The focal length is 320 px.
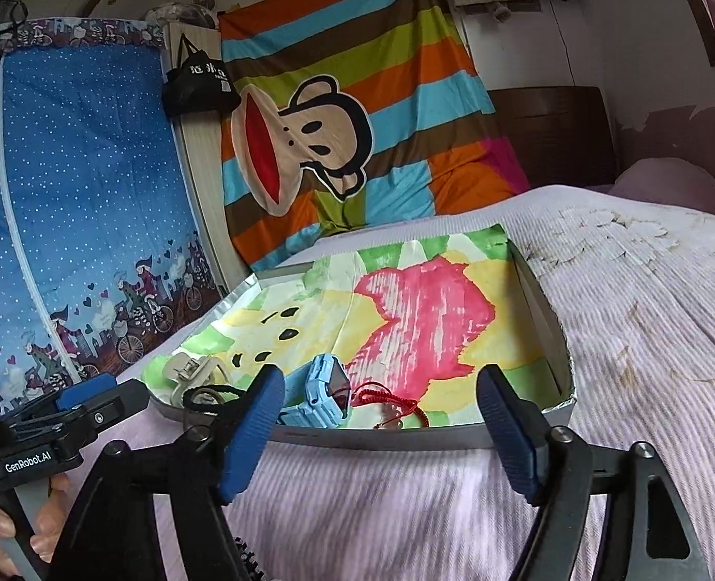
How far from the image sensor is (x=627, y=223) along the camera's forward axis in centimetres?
26.8

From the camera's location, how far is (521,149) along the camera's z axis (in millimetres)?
1262

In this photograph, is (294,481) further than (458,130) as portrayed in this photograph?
No

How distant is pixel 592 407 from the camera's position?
146 millimetres

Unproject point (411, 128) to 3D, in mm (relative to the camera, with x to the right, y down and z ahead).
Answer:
(230, -714, 1255)

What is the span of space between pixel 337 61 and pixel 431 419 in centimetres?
166.2

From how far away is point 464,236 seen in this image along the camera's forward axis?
1.162ft

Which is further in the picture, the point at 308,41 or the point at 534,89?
the point at 308,41

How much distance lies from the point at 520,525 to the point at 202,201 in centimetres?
147.9

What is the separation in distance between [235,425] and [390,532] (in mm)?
113

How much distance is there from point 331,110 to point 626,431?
1.587 m

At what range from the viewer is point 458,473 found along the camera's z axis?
0.149 meters

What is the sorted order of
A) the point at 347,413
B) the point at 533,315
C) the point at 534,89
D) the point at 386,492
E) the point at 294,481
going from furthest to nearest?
the point at 534,89
the point at 533,315
the point at 347,413
the point at 294,481
the point at 386,492

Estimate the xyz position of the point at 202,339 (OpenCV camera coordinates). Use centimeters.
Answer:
(-18.1, 5.6, 33.6)

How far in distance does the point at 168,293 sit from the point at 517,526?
45.49 inches

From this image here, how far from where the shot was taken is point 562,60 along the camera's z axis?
101.9cm

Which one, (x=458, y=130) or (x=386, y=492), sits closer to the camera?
(x=386, y=492)

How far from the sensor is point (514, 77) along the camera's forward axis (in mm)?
1169

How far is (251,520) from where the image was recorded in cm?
15.4

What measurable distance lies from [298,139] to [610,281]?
140.2 centimetres

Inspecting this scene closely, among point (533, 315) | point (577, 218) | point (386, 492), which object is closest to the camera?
point (386, 492)

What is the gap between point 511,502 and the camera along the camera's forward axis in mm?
120

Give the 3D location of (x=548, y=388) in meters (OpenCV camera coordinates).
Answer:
(0.126, 0.066, 0.177)
